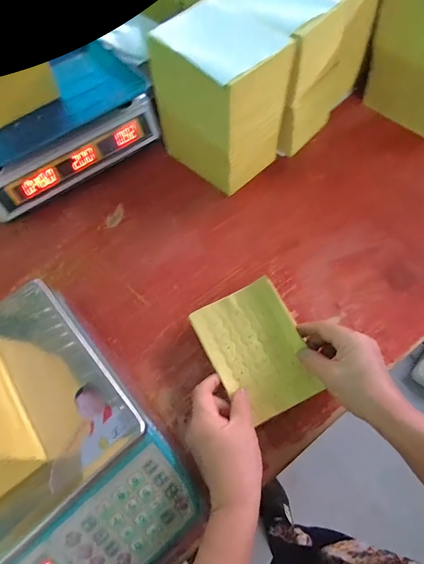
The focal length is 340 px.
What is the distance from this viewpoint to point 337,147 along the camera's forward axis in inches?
23.52

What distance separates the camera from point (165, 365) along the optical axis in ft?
1.470

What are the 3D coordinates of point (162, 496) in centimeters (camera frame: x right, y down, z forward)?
(-5.0, 21.6, 33.9)

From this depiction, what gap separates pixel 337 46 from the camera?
1.680 feet

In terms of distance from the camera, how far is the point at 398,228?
1.750 ft

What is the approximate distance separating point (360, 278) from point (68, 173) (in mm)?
495

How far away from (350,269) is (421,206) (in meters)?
0.174

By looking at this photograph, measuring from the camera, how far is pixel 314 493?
1.221m

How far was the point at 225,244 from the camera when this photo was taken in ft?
1.709

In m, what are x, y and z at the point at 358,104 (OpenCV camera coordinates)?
(0.262, -0.317, 0.603)

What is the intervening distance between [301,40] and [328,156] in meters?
0.205

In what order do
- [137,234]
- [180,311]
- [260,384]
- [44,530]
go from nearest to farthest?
[44,530], [260,384], [180,311], [137,234]

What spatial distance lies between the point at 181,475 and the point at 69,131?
0.529 meters

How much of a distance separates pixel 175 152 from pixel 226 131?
0.562 ft

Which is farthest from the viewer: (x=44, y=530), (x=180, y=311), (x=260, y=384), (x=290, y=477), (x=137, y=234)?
(x=290, y=477)

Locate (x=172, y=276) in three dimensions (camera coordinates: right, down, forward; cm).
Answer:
(-5.9, -0.9, 51.5)

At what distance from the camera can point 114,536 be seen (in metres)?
0.325

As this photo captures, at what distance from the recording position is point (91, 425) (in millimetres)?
329

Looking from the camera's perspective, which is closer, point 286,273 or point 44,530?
point 44,530

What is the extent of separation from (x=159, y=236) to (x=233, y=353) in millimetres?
232

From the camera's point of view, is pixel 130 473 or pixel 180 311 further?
pixel 180 311

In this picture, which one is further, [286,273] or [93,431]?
[286,273]

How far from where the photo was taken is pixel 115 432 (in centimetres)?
32.6
